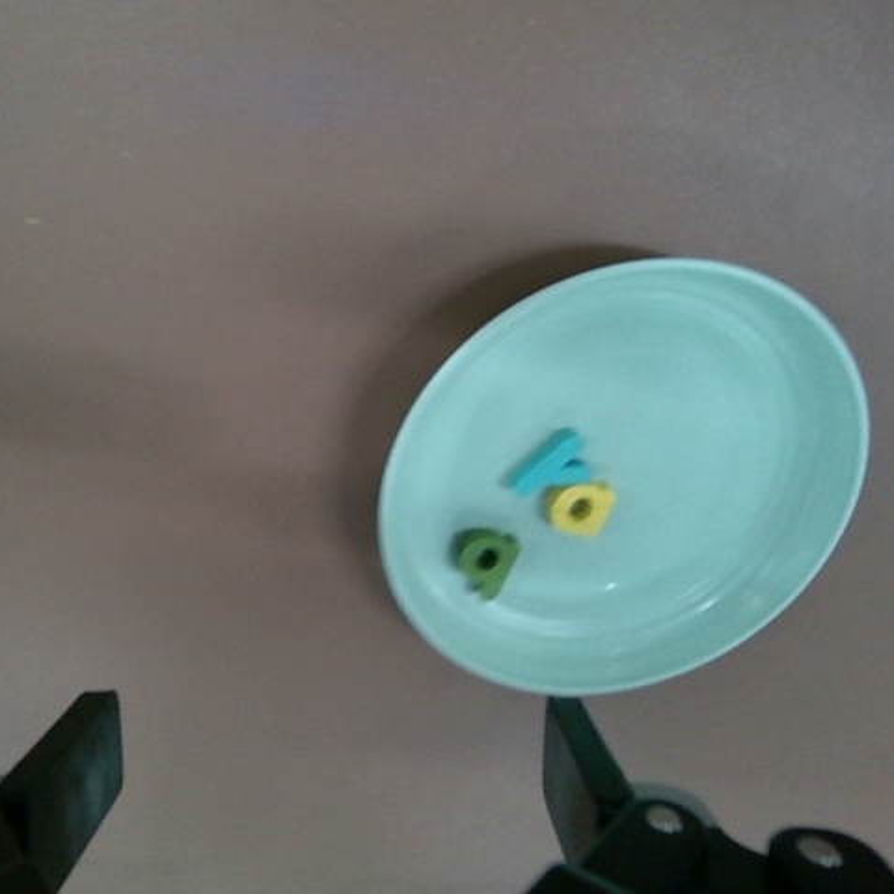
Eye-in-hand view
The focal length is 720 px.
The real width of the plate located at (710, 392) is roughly 19.7 cm.
